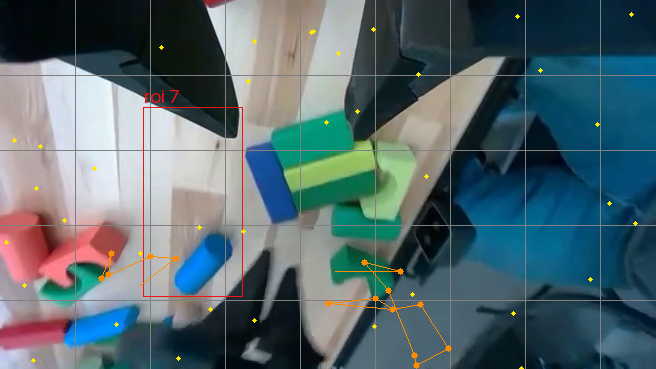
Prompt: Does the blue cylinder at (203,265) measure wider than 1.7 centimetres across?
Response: Yep

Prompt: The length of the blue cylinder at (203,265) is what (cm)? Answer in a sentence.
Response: I'd say 7.1 centimetres.

